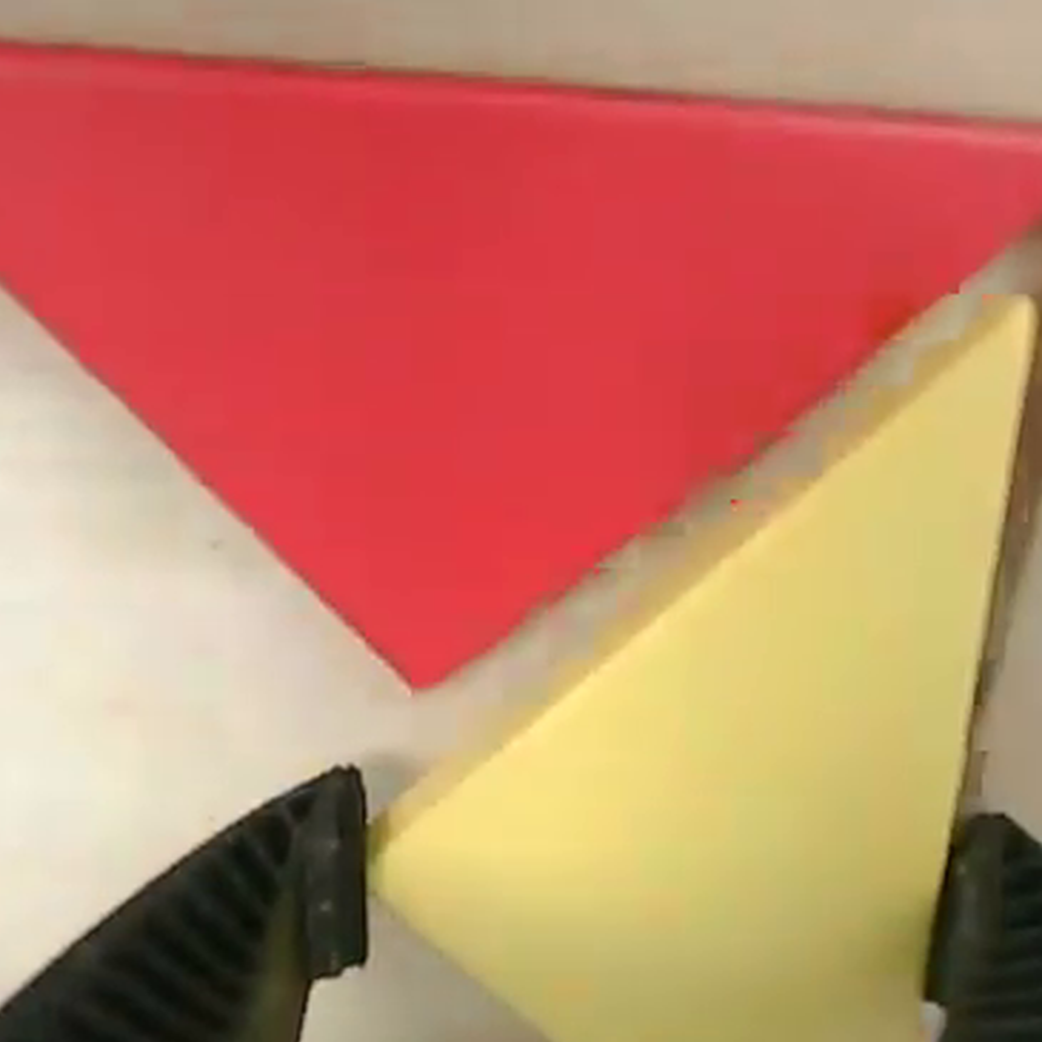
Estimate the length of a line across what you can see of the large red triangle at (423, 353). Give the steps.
Real span ≈ 5.1 cm
Opposite edges: (398, 670), (445, 79)
Span in the image = √((445 - 398)² + (670 - 79)²) = 593 px
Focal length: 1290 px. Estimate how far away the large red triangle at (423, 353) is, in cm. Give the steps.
Depth = focal length · real span / span in the image = 1290 · 5.1 / 593 = 11.1 cm
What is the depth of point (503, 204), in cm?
10.5
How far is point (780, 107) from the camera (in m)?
0.103
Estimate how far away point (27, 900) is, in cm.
13.9
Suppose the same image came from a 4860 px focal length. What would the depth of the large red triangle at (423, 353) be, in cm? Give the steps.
Depth = focal length · real span / span in the image = 4860 · 5.1 / 593 = 41.8 cm
